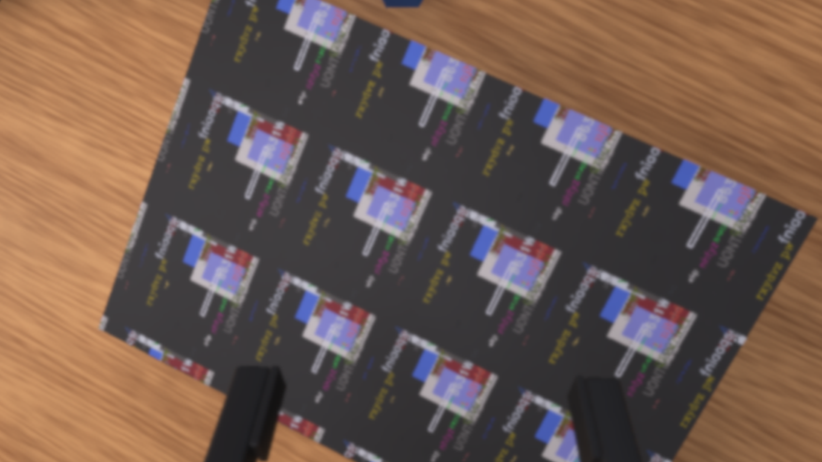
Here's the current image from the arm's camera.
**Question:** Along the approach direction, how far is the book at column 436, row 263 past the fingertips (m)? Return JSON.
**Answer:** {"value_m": 0.071}

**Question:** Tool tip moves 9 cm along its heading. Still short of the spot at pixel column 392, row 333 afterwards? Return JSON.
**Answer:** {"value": false}

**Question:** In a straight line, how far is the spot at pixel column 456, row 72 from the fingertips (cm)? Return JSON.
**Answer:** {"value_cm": 12.1}

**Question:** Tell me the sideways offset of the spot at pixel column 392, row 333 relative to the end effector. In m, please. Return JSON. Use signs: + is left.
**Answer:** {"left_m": 0.015}

